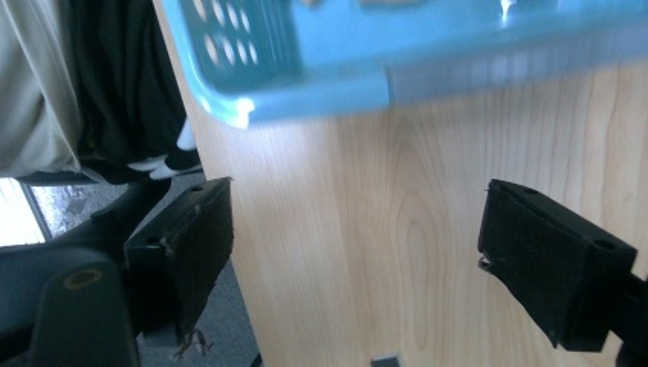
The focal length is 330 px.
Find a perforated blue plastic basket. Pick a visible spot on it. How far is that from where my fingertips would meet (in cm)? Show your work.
Where the fingertips would meet: pixel (349, 202), depth ≈ 11.2 cm
Perforated blue plastic basket: pixel (285, 60), depth ≈ 18.1 cm
Ahead = object depth − fingertip depth = 18.1 − 11.2 = 6.9 cm
Right of the fingertips ≈ -3.0 cm
Down from the fingertips ≈ -7.3 cm
Straight-line distance = √(ahead² + right² + down²) = √(6.9² + (-3.0)² + (-7.3)²) = 10.5 cm
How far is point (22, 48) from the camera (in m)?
0.20
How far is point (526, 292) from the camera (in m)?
0.08
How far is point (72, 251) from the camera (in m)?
0.23
